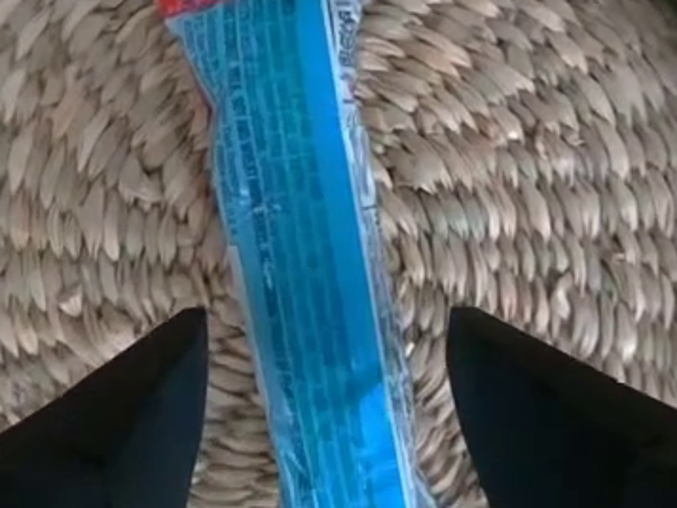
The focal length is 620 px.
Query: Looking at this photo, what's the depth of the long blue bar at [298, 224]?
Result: 10.5 cm
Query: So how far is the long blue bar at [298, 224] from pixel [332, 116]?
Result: 1.9 cm
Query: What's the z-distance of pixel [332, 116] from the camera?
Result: 10.3 cm
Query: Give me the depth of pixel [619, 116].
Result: 14.2 cm
